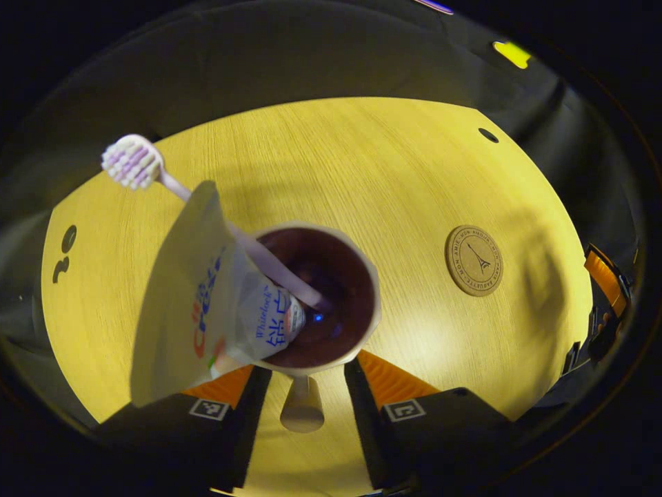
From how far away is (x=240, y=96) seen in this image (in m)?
0.224

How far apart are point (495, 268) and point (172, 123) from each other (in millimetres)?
487

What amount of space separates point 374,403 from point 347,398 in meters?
0.109

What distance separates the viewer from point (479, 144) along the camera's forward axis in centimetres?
32.5

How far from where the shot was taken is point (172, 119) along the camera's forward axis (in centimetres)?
20.1

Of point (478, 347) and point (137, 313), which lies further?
point (478, 347)

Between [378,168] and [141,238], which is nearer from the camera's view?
[141,238]

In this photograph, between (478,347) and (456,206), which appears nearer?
(478,347)

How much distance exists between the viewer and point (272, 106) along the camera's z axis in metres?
0.282

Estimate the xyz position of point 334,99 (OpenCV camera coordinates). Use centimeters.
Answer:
(1.5, -29.7, 30.7)

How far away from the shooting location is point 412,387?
80 millimetres

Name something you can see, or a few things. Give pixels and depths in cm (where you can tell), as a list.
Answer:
- cup (321, 297)
- worktop (352, 159): 25.1 cm

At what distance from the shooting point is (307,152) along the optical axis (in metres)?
0.249

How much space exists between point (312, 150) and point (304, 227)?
0.645 feet

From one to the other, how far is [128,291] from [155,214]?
0.105 meters

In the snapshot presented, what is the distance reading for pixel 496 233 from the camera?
23.8 cm

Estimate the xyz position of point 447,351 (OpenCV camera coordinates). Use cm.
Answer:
(11.8, 11.3, 17.6)

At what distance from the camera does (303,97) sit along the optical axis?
0.920 ft
